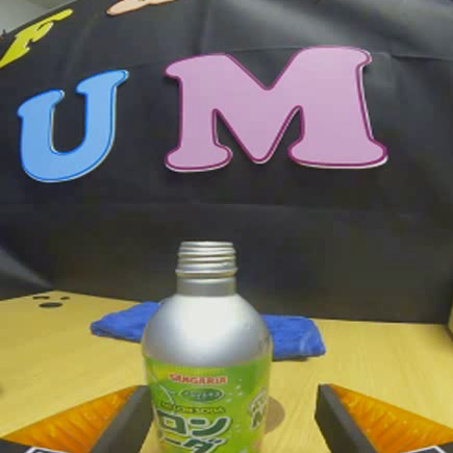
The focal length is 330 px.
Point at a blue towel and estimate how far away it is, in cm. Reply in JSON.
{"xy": [296, 336], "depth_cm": 44.8}
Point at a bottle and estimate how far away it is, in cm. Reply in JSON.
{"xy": [207, 336], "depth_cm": 15.4}
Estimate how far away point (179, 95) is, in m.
0.550
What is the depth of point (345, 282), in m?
0.568
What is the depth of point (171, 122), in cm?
57.5
